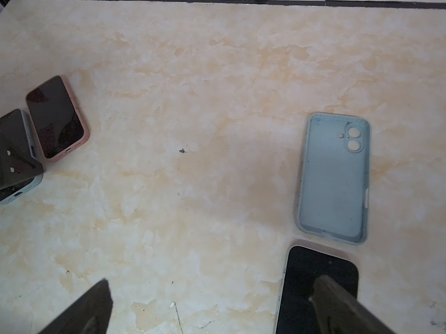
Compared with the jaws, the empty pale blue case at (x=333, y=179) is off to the right.
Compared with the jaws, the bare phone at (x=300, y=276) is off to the right.
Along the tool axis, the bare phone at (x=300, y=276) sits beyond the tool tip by 9.2 centimeters.
